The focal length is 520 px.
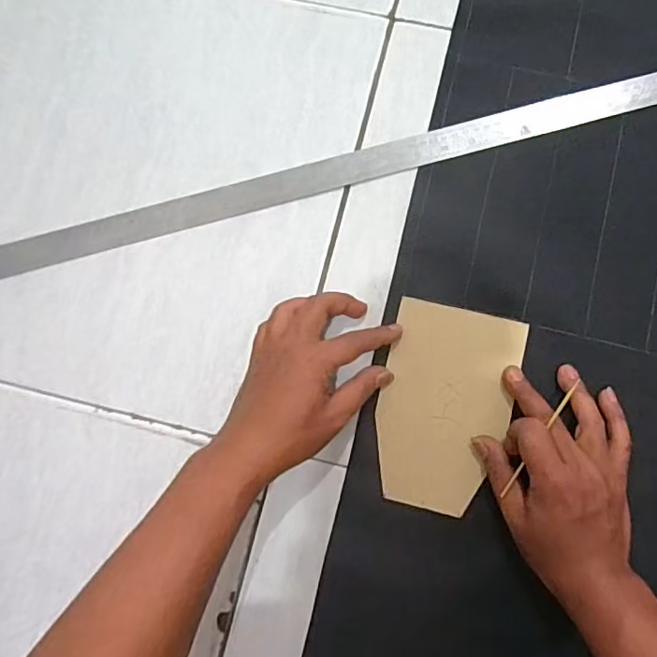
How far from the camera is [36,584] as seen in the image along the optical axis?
517 mm

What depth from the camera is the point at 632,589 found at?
1.131 feet

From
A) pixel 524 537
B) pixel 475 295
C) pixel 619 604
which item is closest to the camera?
pixel 619 604

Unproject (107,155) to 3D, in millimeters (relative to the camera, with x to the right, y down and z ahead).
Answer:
(-196, -165, 515)

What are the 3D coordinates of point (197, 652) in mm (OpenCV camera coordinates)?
(-90, 241, 482)

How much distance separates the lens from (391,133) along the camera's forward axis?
45.2cm

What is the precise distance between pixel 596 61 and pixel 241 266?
36.8 cm

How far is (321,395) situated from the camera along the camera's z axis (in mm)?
398

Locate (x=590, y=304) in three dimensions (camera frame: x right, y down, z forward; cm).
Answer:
(21.9, -2.0, 40.4)

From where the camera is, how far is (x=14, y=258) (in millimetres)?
542

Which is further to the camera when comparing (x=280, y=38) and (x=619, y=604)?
(x=280, y=38)

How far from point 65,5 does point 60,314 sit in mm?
302

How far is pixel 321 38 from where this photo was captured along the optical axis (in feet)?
1.530

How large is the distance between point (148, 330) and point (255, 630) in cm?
25.5

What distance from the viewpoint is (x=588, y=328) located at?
405mm

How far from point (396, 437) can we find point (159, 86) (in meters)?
0.387

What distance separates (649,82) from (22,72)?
0.589 m

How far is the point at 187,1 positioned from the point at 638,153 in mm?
449

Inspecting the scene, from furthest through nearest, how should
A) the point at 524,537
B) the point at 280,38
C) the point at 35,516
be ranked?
the point at 35,516, the point at 280,38, the point at 524,537

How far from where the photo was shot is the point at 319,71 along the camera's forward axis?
0.467 metres

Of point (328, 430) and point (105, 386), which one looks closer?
point (328, 430)

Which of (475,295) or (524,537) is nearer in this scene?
(524,537)

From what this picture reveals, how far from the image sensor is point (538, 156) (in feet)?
1.368
